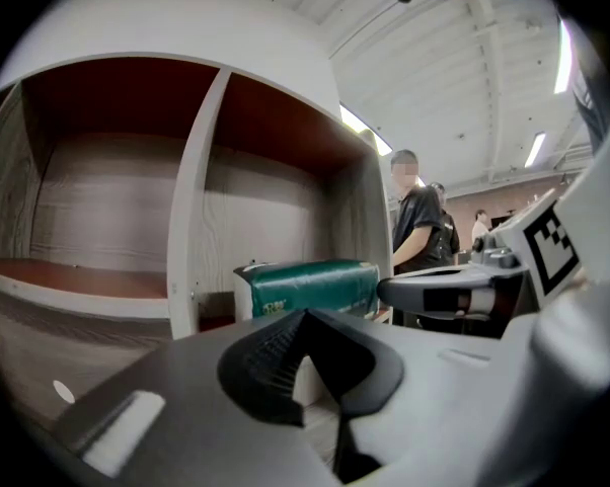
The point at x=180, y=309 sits 7.0 cm from the camera.
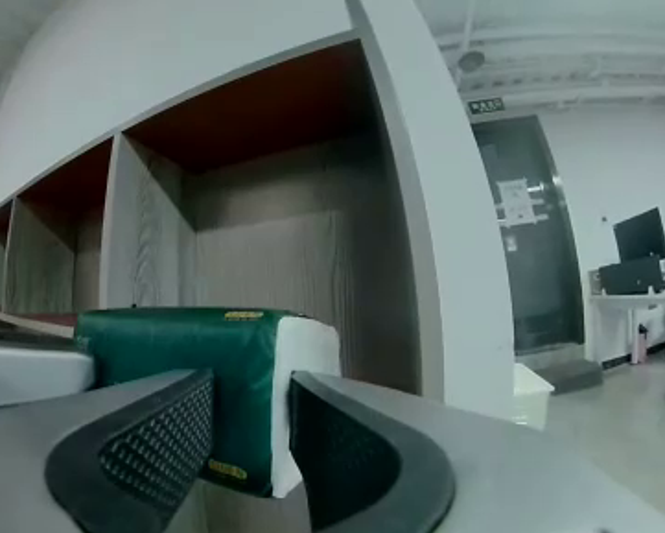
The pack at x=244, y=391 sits 10.6 cm from the camera.
